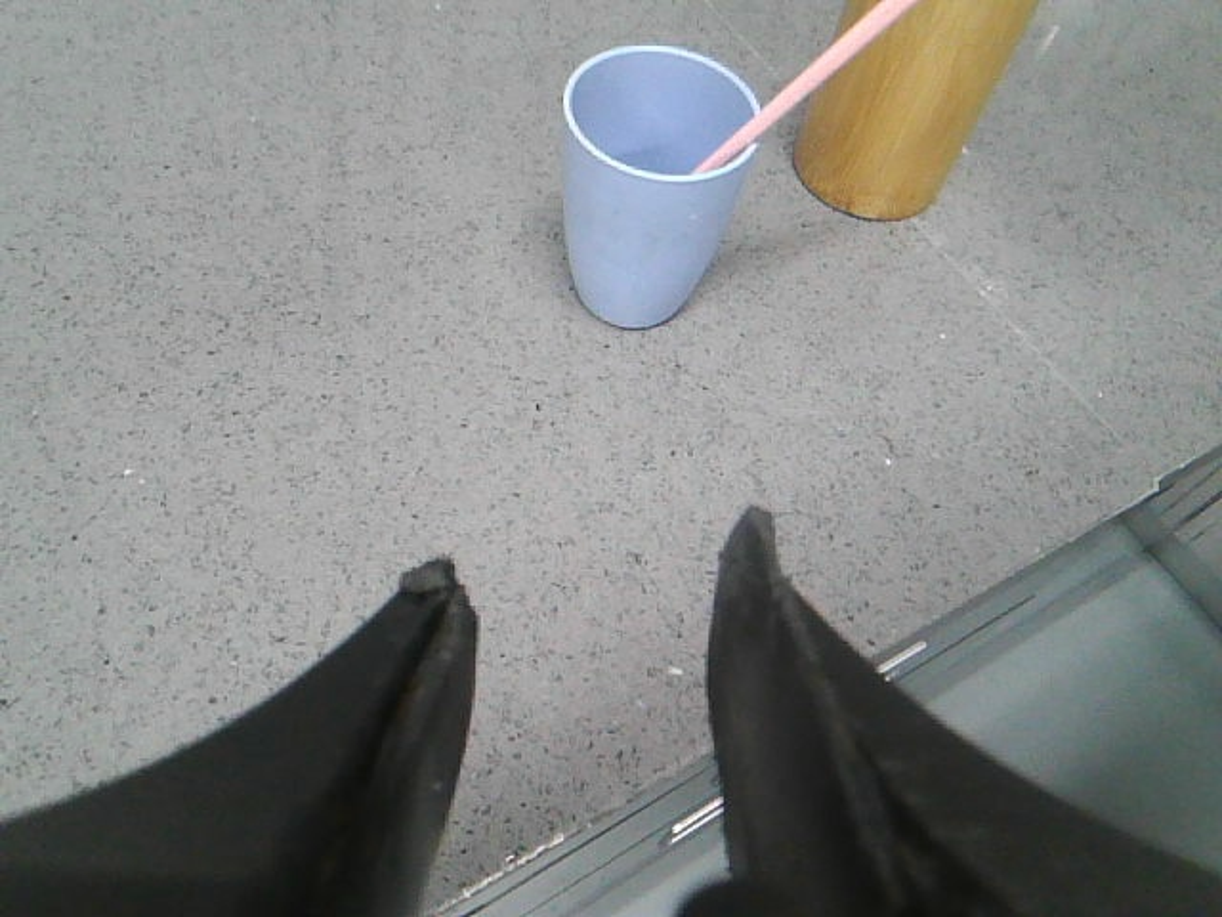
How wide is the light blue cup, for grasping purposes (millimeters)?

70mm

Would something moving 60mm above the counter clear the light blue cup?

no

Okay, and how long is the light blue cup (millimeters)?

116mm

